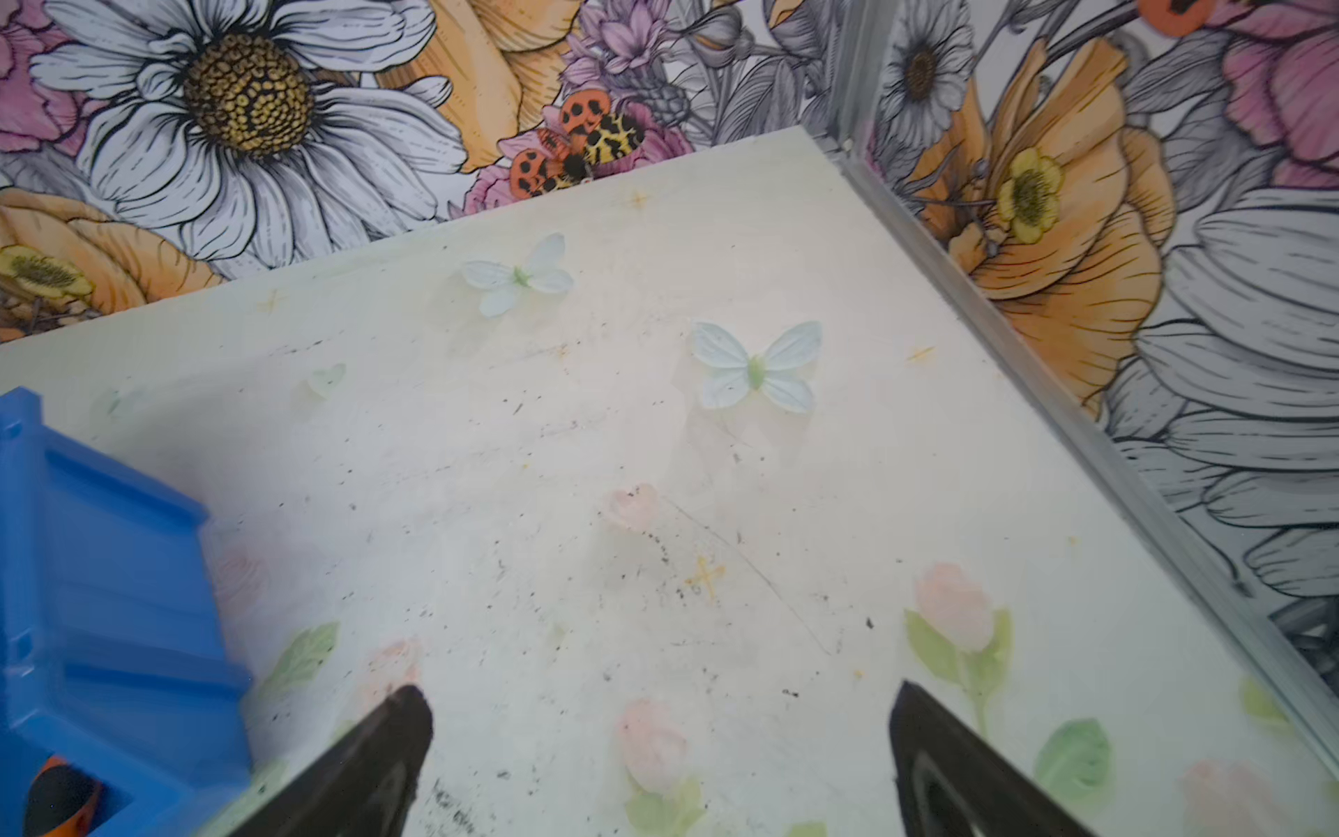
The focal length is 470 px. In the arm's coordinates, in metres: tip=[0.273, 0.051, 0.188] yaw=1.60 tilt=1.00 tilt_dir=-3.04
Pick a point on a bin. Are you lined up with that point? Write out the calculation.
Bin: at (109, 579)
Going straight down, the gripper lands at: (690, 723)
Gap right in the image ≈ -0.299 m
Gap up in the image ≈ 0.064 m
Image right, in the arm's axes = (cos(yaw), sin(yaw)) = (cos(1.60), sin(1.60)) = (-0.029, 1.000)
Image up, in the arm's axes = (-sin(yaw), cos(yaw)) = (-1.000, -0.029)
Move = gap right × image right + gap up × image up = -0.299 × (-0.029, 1.000) + 0.064 × (-1.000, -0.029) = (-0.055, -0.301) m
New position = tip + move = (0.273, 0.051) + (-0.055, -0.301) = (0.218, -0.250) m
Length of the move = √((-0.055)² + (-0.301)²) = 0.306 m
Lined up (within 0.02 m)? 0.306 ≥ 0.02, so no
